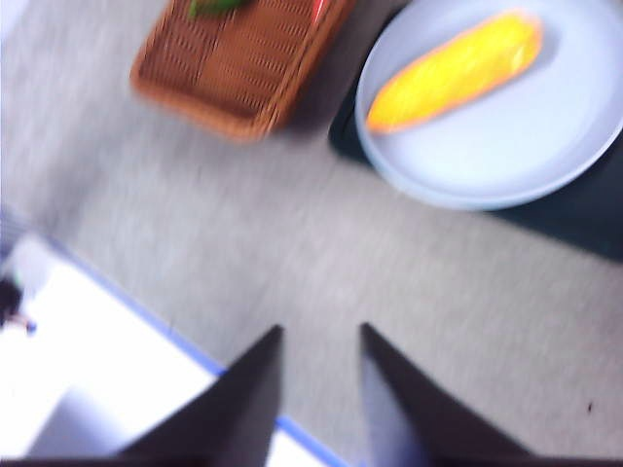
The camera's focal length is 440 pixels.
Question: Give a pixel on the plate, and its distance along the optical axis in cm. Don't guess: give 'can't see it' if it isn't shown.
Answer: 506,146, 34.0 centimetres

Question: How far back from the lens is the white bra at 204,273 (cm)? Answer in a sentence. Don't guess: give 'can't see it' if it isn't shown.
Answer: can't see it

